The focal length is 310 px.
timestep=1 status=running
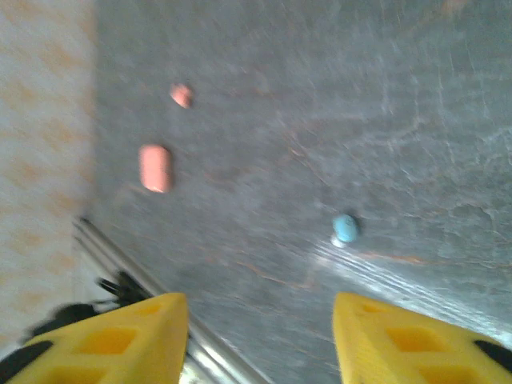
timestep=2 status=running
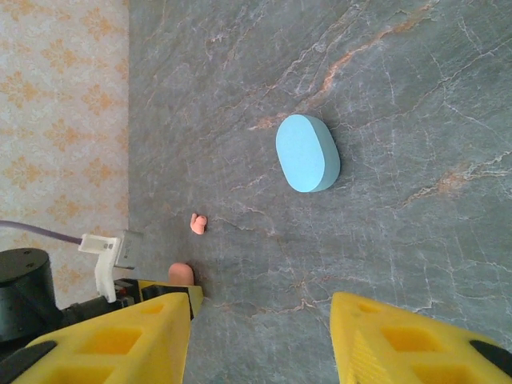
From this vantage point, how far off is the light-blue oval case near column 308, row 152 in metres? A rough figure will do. 0.22 meters
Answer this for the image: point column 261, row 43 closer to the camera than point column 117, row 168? yes
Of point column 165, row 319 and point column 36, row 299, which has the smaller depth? point column 165, row 319
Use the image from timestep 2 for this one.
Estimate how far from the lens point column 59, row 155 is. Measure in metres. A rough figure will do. 0.59 meters
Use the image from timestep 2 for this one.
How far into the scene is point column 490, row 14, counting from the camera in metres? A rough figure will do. 0.16 meters
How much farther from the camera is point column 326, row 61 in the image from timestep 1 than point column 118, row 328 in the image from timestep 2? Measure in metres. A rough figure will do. 0.18 meters
